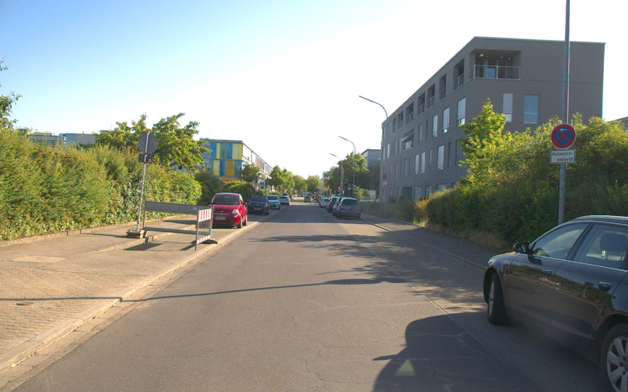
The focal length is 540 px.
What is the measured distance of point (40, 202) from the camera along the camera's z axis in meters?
13.3

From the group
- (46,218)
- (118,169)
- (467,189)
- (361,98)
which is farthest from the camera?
(361,98)

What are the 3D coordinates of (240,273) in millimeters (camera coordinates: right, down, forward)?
(-1478, 1475, 10848)

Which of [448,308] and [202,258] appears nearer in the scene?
[448,308]

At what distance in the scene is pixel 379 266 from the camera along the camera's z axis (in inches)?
479

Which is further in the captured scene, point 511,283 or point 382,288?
point 382,288

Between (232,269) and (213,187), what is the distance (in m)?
25.8

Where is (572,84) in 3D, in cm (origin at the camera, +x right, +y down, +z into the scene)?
(2285, -945, 4765)

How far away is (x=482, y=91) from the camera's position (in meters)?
47.4

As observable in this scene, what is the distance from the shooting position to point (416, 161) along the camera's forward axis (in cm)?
7085

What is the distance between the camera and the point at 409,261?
13726 millimetres

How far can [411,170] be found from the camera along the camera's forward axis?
74.0m

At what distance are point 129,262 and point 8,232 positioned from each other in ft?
11.6

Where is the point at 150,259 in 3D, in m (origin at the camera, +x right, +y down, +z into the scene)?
(-3.52, 1.31, 11.70)

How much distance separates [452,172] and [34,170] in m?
45.2

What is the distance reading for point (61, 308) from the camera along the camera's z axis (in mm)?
6849

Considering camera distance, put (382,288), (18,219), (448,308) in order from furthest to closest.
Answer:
(18,219) > (382,288) > (448,308)

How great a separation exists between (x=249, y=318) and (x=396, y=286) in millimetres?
3582

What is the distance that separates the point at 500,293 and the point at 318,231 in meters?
16.5

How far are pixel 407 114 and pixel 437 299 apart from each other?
7320cm

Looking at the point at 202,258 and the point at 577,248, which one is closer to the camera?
the point at 577,248

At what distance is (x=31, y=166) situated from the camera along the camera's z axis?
511 inches

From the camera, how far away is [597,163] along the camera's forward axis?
46.7 ft
